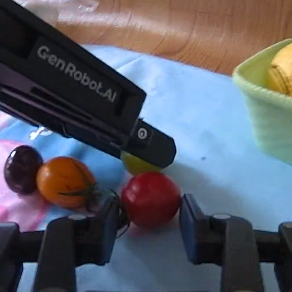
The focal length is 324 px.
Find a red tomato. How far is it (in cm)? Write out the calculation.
Location: (150, 199)
Endpoints: (126, 211), (177, 186)
Size in pixels = sqrt((177 - 126)^2 + (211 - 186)^2) = 57 px
True size: about 2.6 cm
Depth = focal length * true size / size in pixels = 324 * 2.6 / 57 = 14.8 cm
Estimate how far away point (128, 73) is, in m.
0.342
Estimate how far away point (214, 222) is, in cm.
9.9
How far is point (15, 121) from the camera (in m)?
0.270
